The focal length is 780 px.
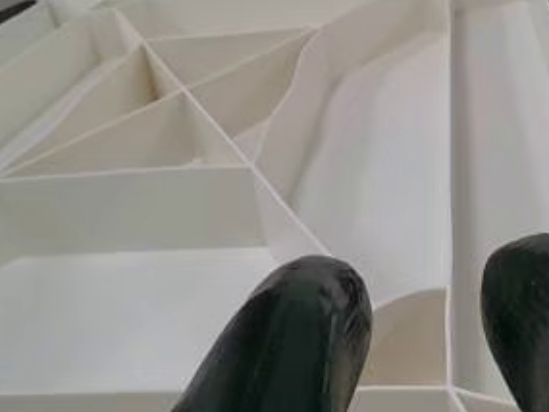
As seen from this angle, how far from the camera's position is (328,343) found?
0.255 feet

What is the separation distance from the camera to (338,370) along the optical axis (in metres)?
0.076

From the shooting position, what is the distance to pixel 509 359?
8.7 cm

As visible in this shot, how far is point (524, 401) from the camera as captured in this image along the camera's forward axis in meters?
0.081
